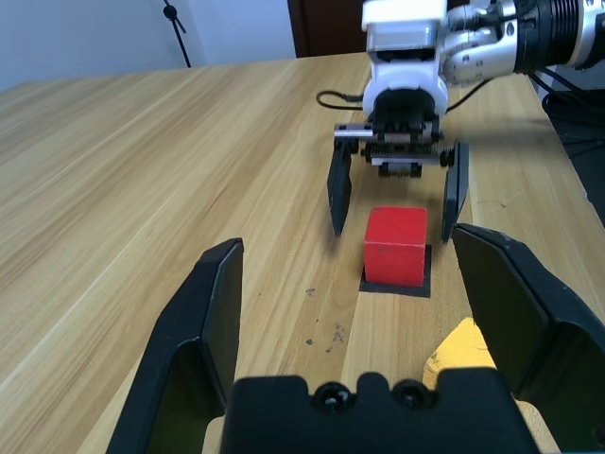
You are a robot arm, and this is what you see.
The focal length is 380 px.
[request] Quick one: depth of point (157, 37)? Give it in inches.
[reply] 64.3
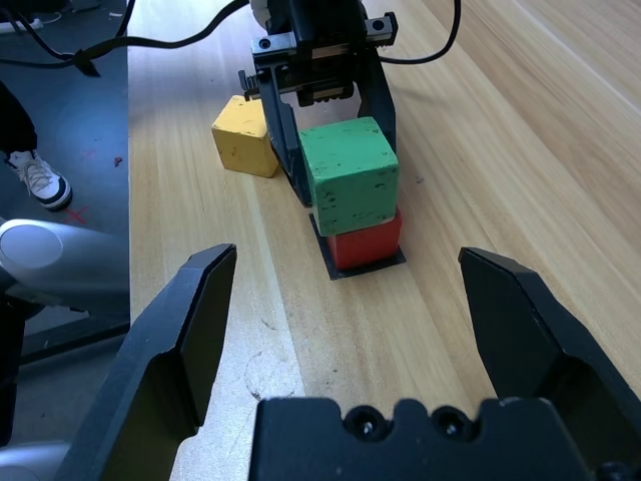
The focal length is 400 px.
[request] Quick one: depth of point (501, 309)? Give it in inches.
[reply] 4.0
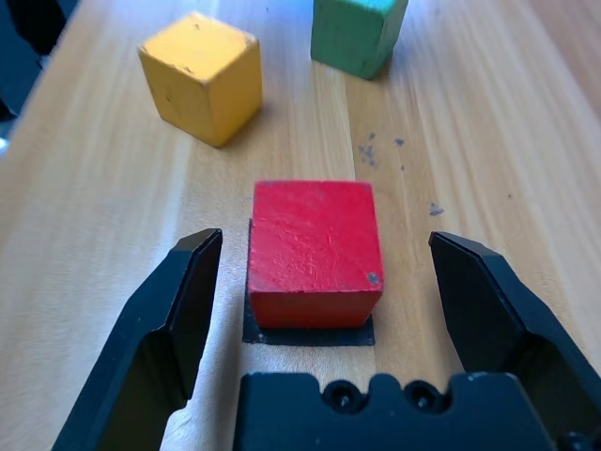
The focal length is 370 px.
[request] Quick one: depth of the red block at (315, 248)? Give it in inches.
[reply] 4.4
